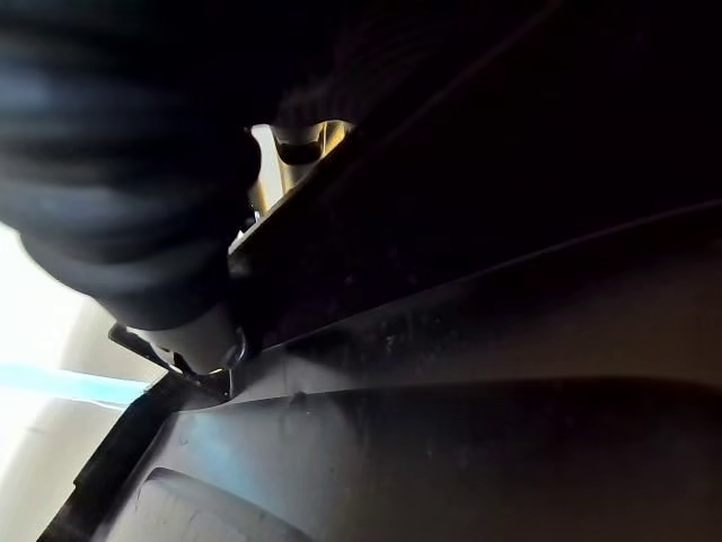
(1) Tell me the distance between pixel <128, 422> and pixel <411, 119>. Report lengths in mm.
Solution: 187 millimetres
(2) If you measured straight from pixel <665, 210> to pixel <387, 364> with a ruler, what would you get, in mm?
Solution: 52 millimetres
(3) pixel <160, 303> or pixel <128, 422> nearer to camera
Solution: pixel <160, 303>
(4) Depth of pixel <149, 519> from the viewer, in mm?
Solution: 124 millimetres
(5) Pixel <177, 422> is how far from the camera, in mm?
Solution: 147 millimetres
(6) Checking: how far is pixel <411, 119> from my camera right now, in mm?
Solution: 68 millimetres
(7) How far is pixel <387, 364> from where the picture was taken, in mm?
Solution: 75 millimetres
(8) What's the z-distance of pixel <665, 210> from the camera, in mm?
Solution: 51 millimetres
